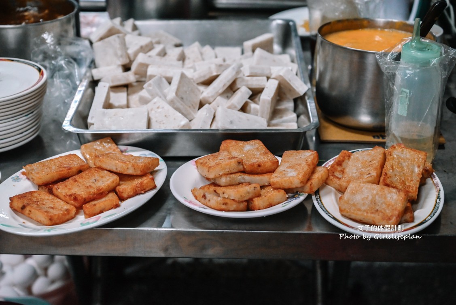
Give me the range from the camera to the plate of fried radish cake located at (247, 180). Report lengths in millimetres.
1014 millimetres

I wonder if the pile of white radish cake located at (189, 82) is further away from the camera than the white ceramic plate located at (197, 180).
yes

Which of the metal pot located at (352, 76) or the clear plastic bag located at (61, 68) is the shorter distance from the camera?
the metal pot

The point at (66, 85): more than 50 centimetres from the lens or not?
yes

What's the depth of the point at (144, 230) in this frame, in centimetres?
99.0 centimetres

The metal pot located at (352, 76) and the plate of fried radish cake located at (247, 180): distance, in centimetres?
28.0 centimetres

